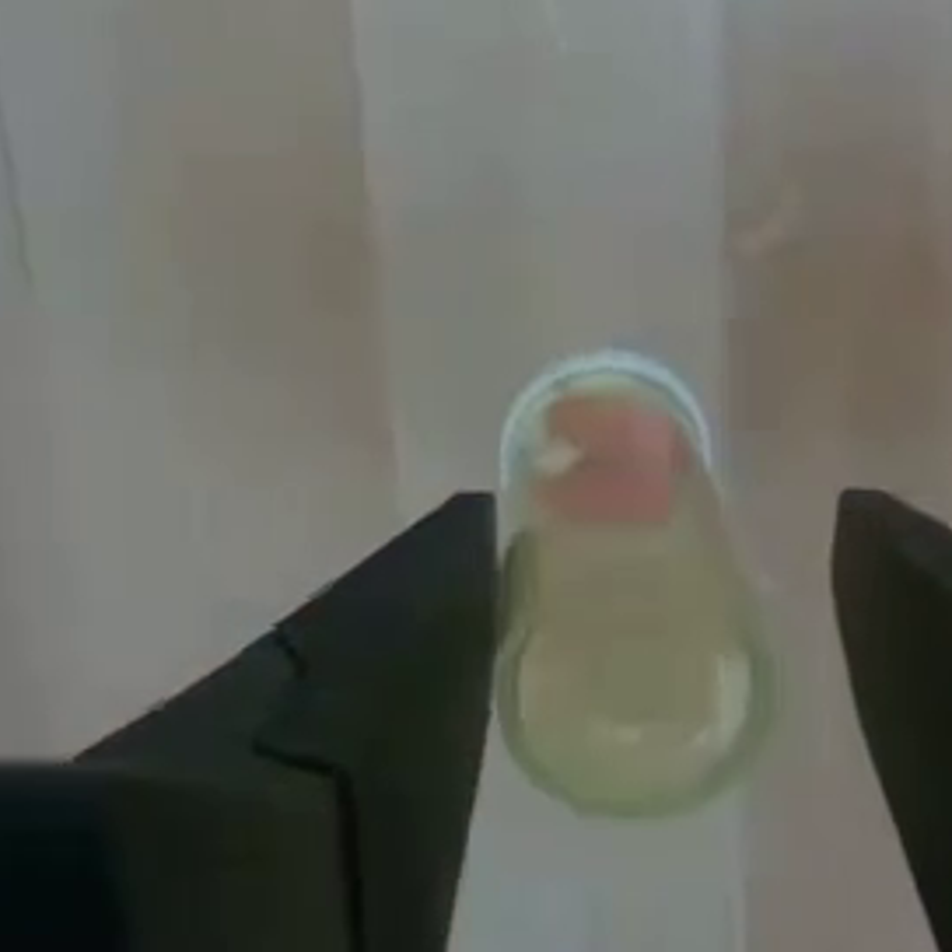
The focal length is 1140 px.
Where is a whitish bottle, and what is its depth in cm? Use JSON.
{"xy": [628, 589], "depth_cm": 12.2}
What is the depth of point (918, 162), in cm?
14.0
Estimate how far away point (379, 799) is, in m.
0.064
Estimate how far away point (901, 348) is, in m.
0.145
